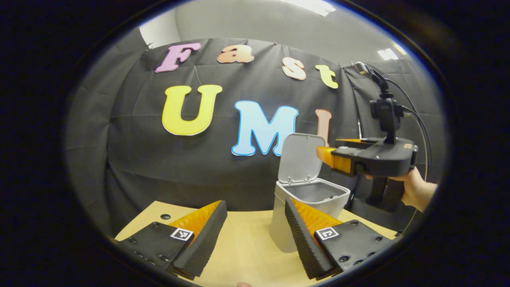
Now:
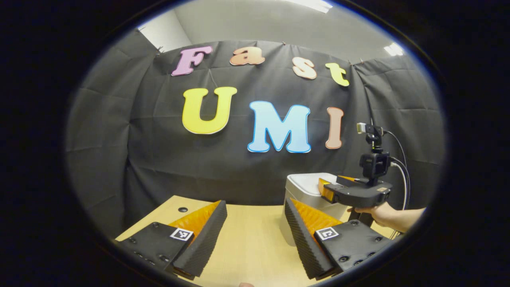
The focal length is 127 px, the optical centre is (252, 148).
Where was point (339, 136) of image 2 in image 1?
[327, 139]
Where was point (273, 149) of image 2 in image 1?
[259, 152]
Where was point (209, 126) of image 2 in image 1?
[190, 127]
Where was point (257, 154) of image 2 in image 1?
[242, 158]
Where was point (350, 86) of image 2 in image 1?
[339, 88]
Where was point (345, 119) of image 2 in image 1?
[333, 121]
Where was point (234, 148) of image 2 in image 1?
[218, 151]
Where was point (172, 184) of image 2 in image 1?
[152, 189]
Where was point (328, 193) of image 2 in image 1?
moved
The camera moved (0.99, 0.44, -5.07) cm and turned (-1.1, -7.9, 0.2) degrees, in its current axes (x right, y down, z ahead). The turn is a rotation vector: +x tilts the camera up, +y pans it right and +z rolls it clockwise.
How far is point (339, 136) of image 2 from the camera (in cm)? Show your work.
Same point in image 1: (327, 139)
Lens distortion: too large to triangulate
Depth by eye ≈ 74.0 cm
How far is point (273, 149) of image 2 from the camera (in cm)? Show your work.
Same point in image 1: (259, 152)
Lens distortion: small
Without the rotation = (259, 152) rotated by (1.1, 7.9, -0.2) degrees = (277, 150)
Shift in x = 277 - 273 = 4 px, too small to triangulate
Depth by eye ≈ 73.0 cm
